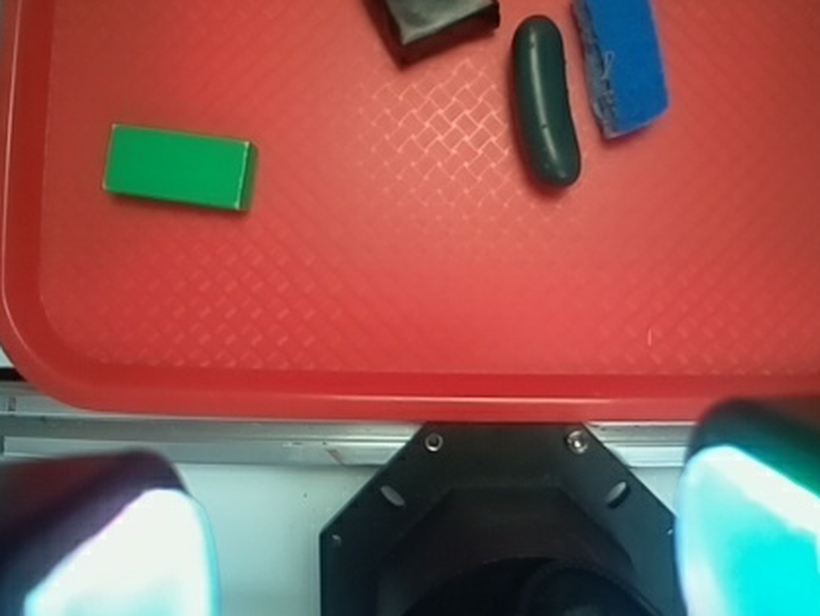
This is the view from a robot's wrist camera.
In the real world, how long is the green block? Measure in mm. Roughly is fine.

62

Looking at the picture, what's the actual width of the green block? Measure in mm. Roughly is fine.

29

